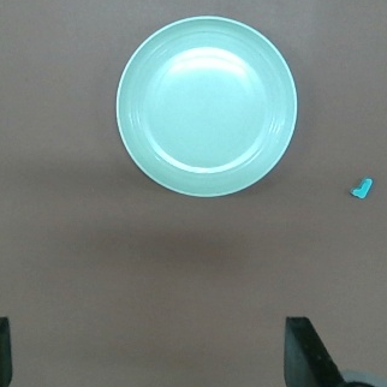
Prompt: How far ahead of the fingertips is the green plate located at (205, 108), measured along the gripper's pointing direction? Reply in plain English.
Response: The along-axis distance from the fingertips to the green plate located at (205, 108) works out to 372 millimetres.

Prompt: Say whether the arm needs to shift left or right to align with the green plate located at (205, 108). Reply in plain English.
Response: In this image, the green plate located at (205, 108) sits on the gripper's right.

